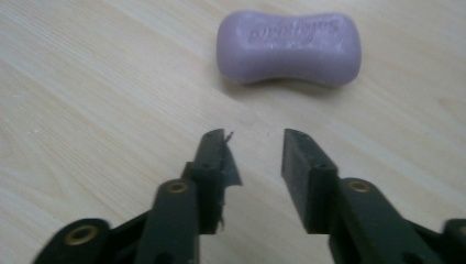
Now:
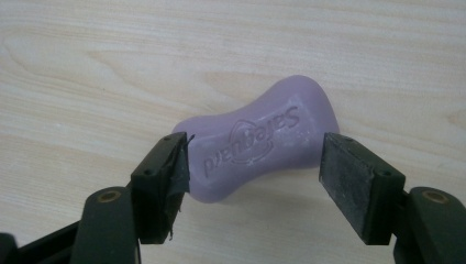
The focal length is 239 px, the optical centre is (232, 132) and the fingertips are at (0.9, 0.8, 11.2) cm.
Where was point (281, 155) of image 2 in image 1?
[317, 51]
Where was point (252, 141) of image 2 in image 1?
[296, 30]
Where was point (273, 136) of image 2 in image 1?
[314, 33]
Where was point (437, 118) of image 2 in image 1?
[431, 96]
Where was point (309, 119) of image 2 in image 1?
[345, 32]
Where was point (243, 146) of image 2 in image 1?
[288, 32]
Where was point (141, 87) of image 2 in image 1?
out of view
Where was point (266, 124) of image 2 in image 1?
[311, 24]
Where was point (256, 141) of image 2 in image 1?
[300, 32]
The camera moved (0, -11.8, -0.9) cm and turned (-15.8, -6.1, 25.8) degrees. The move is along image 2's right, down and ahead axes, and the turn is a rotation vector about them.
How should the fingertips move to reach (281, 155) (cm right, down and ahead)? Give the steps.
In image 1: (317, 51)
Lens distortion: small
With the camera's turn undone = (317, 51) rotated by (15.8, 6.1, -25.8) degrees = (293, -80)
Shift in y = -80 - 155 = -235 px
Pixels from centre = -80 - 132 = -212 px
Depth = (focal length × move down - pixels from centre × move ahead) / shift = (239 × (-11.8) - (-212) × (-0.9)) / (-235) = (-2820.2 - 190.8) / (-235) = -3011 / (-235) = 12.8 cm
Right of the camera = (x - centre x) × depth / focal length = (281 - 232) × 12.8 / 239 = 2.6 cm
Down from the camera = (y - centre y) × depth / focal length = (155 - 132) × 12.8 / 239 = 1.2 cm
From the fingertips = (right, down, depth) - fingertips = (2.6, 1.2, 12.8) - (0.9, 0.8, 11.2) = (1.7, 0.4, 1.6) cm
Would the fingertips close on that exact spot? maybe
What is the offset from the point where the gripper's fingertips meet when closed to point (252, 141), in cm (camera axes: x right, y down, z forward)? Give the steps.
In image 1: (296, 30)
Lens distortion: small
With the camera's turn undone = (296, 30) rotated by (15.8, 6.1, -25.8) degrees = (259, -93)
Shift in y = -93 - 141 = -234 px
Pixels from centre = -93 - 132 = -225 px
Depth = (focal length × move down - pixels from centre × move ahead) / shift = (239 × (-11.8) - (-225) × (-0.9)) / (-234) = (-2820.2 - 202.5) / (-234) = -3022.7 / (-234) = 12.9 cm
Right of the camera = (x - centre x) × depth / focal length = (252 - 232) × 12.9 / 239 = 1.1 cm
Down from the camera = (y - centre y) × depth / focal length = (141 - 132) × 12.9 / 239 = 0.5 cm
From the fingertips = (right, down, depth) - fingertips = (1.1, 0.5, 12.9) - (0.9, 0.8, 11.2) = (0.2, -0.3, 1.7) cm
Would the fingertips close on that exact spot? no
